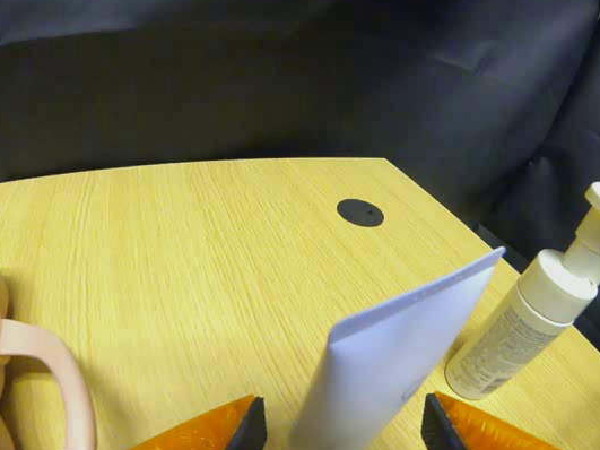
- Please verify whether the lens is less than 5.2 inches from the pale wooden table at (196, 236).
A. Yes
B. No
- B. No
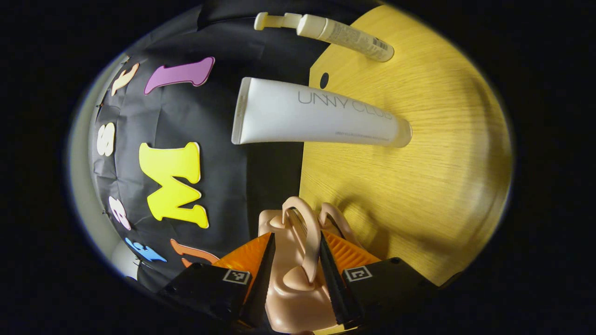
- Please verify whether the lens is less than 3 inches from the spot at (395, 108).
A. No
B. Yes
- A. No
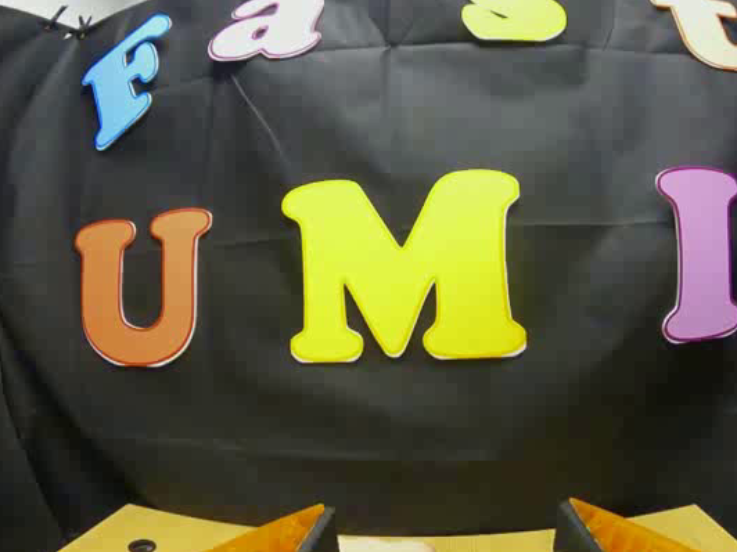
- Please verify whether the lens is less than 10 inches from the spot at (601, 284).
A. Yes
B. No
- B. No
